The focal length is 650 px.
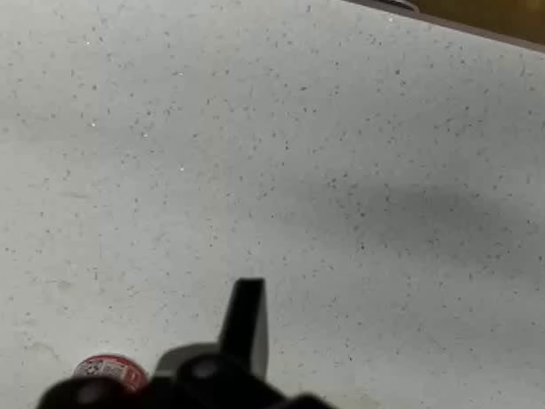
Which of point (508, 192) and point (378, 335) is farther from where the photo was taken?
point (378, 335)

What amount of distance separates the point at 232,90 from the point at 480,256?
7.98 inches

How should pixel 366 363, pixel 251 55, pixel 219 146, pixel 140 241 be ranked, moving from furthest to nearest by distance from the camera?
pixel 366 363, pixel 140 241, pixel 219 146, pixel 251 55

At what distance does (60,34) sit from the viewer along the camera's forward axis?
392 millimetres

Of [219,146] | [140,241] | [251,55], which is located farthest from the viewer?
[140,241]

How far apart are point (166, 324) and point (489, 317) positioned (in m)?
0.24

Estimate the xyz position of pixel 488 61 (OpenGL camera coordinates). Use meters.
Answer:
(0.130, 0.086, -0.386)

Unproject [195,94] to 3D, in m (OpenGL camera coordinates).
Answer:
(-0.046, 0.067, -0.403)

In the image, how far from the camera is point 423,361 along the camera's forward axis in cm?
48.3

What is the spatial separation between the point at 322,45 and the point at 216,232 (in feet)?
0.47

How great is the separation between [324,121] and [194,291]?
0.15 metres

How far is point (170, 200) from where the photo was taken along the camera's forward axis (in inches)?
17.11

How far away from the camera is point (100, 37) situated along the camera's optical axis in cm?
39.2

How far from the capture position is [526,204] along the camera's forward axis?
42.4cm

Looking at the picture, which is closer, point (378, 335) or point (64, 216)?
point (64, 216)

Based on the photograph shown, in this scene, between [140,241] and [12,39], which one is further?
[140,241]

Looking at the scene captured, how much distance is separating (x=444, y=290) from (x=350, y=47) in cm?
18.5

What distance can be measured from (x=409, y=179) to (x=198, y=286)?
16.5 centimetres

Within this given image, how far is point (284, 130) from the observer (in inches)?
16.16

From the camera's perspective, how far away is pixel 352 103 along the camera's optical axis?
40.1cm

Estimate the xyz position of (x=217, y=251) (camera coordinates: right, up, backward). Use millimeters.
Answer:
(-37, -33, -450)

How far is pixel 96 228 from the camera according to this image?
44.6 centimetres

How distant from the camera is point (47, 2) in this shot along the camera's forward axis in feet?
1.26
